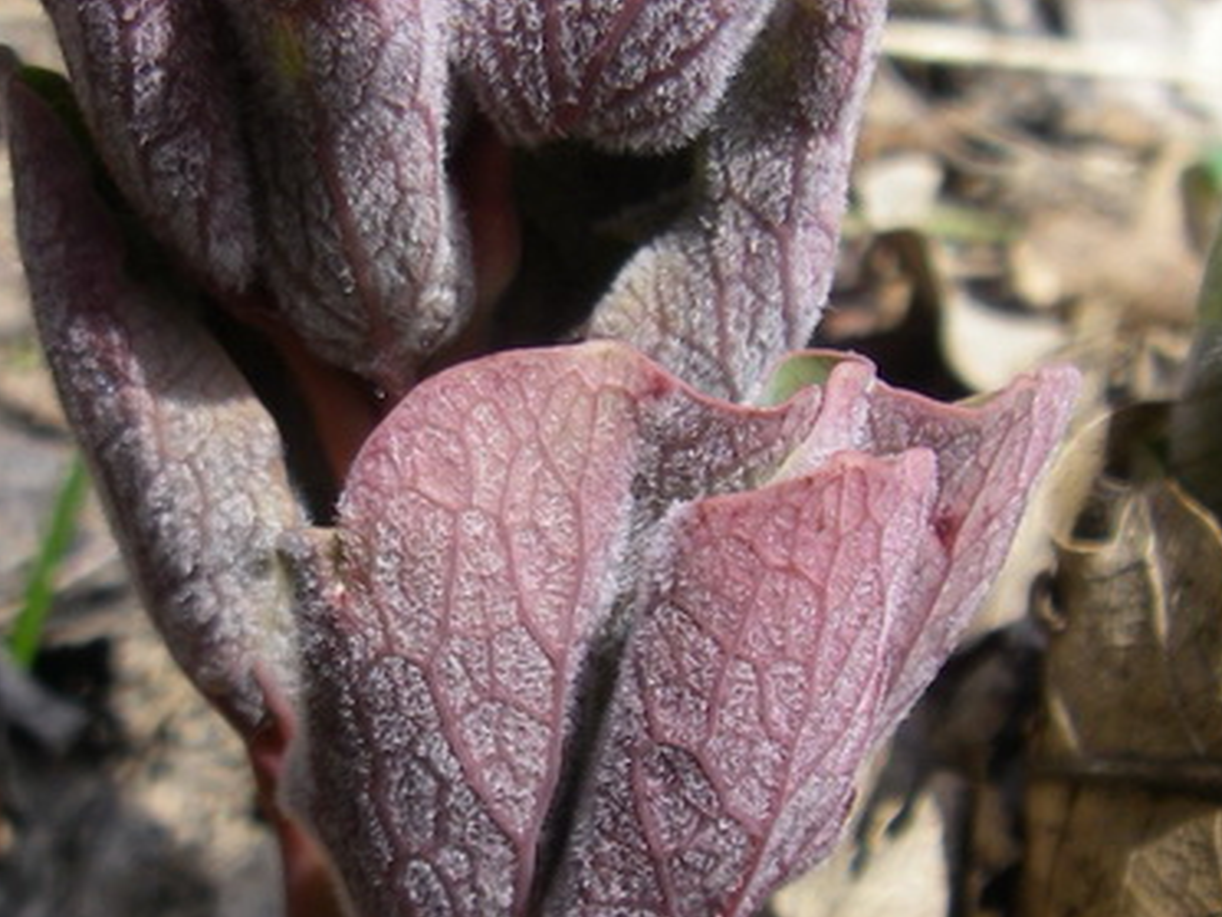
How long is the reddish purple leaf at (159, 425)? About 3.8 cm
From where this photo was taken, how far away is the emerging peony sprout at (477, 412)? About 14.8 cm
From this vantage point, how far off is the dry brown leaf at (1105, 793)? About 19.2 cm
For this image, determine the depth of the reddish purple leaf at (159, 425). About 15.8 cm
